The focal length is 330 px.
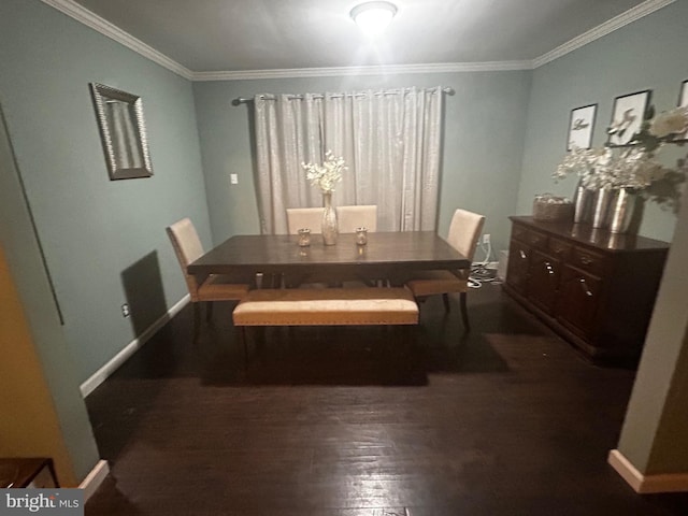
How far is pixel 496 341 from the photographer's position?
252 centimetres

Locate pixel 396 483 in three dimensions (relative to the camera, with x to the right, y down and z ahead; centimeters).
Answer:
(22, 97, 143)

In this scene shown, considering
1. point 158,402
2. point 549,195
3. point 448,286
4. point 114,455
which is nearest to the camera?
point 114,455

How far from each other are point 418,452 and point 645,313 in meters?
1.75

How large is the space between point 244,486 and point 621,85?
348 centimetres

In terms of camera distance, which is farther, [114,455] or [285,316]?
[285,316]

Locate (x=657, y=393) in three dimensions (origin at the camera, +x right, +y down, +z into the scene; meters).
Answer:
(1.18, 0.51, 1.25)

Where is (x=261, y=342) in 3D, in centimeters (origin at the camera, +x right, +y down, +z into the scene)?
(-63, 65, 255)

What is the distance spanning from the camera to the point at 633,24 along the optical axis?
7.57 feet

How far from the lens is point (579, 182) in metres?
2.76

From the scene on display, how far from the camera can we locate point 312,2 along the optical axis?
2.00m

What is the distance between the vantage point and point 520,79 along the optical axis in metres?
3.53

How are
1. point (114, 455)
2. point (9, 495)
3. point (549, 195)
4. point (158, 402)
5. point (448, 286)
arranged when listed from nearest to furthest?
point (9, 495), point (114, 455), point (158, 402), point (448, 286), point (549, 195)

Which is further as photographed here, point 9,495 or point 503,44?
point 503,44

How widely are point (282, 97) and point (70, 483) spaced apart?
3447mm

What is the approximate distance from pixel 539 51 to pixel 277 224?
311 cm

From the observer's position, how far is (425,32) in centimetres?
254

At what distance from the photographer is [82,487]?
1337 mm

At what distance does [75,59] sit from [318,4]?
4.96 ft

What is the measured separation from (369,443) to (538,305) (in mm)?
1959

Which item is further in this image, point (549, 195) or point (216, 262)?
point (549, 195)

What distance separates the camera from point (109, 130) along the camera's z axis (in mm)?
2268

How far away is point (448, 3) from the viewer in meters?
2.05
